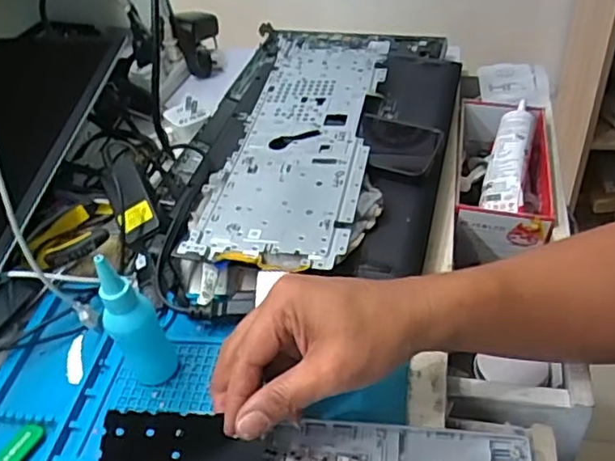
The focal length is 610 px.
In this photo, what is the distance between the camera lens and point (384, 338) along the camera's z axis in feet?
1.188

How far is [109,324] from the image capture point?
42.5 centimetres

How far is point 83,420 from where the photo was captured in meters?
0.454

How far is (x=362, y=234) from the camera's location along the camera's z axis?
0.516m

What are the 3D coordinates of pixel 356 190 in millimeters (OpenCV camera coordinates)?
(44, -36, 536)

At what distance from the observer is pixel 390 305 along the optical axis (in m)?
0.368

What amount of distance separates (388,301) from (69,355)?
28.5 cm

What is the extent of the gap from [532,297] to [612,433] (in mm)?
926

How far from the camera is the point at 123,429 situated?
37.0 cm

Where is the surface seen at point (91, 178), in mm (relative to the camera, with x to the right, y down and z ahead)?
(-221, -53, 624)

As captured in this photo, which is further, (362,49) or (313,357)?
(362,49)

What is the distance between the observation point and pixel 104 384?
47.5cm

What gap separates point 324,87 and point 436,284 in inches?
13.87

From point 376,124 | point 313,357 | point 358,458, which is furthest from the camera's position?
point 376,124

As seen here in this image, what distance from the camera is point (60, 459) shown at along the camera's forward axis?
43.2 cm

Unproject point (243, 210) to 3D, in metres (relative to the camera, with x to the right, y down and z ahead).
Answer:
(-0.056, -0.017, 0.533)

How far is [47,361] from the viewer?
1.637ft

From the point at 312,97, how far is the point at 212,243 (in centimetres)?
23.4

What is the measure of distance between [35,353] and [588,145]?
1.082 m

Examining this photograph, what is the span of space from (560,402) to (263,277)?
0.244 m

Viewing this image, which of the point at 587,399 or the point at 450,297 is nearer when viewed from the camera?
the point at 450,297

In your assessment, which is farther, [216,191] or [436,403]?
[216,191]

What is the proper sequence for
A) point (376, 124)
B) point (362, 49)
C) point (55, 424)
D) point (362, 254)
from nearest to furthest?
point (55, 424), point (362, 254), point (376, 124), point (362, 49)
